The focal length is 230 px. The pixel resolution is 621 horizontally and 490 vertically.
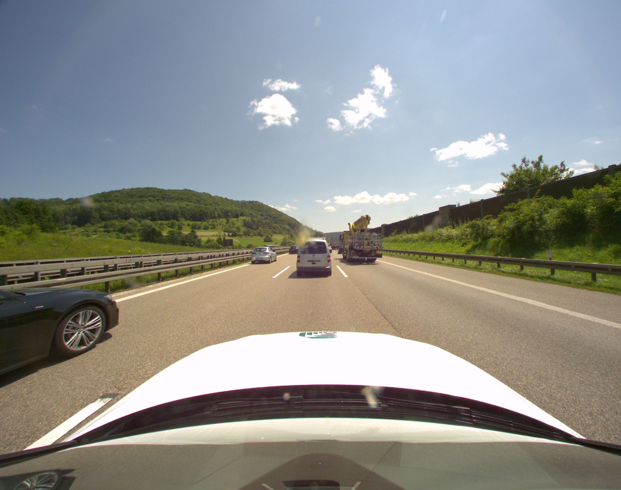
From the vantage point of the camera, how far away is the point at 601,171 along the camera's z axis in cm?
1364

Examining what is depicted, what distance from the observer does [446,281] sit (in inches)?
356

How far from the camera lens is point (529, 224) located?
523 inches

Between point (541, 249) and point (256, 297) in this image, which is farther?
point (541, 249)

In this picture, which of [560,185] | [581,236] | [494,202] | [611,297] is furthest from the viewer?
[494,202]

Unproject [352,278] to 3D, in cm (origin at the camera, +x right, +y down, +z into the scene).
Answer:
(169, 153, 1043)

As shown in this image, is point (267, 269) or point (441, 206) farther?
point (441, 206)

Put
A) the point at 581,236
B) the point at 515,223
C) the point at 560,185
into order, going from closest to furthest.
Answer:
the point at 581,236
the point at 515,223
the point at 560,185

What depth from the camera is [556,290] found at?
273 inches

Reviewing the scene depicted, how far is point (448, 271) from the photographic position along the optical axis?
1208 centimetres

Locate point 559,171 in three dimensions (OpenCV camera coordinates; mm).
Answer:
(20641, -6057, 19629)

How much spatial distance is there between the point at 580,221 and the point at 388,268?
33.0 ft

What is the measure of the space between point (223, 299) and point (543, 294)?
9.03 meters

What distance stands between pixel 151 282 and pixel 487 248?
68.3ft

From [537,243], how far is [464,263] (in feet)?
13.3

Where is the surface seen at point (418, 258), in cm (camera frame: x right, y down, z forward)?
(921, 131, 2056)

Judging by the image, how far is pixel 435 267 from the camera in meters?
14.3

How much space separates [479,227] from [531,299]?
1482 cm

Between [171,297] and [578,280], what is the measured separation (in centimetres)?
1308

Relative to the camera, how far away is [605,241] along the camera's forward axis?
10528 millimetres

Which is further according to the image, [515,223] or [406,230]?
[406,230]

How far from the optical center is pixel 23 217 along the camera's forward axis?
4856 cm

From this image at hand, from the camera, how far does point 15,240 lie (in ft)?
85.2
